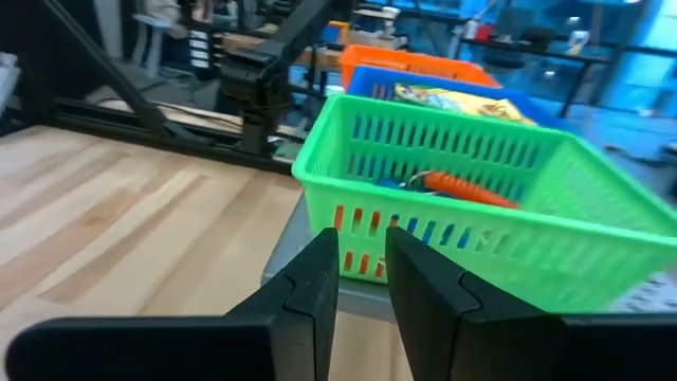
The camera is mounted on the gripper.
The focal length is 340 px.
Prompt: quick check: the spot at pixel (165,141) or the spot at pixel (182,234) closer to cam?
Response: the spot at pixel (182,234)

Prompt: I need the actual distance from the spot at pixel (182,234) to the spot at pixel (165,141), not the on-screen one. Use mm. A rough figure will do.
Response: 213 mm

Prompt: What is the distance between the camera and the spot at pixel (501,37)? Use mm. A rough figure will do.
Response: 3273 mm

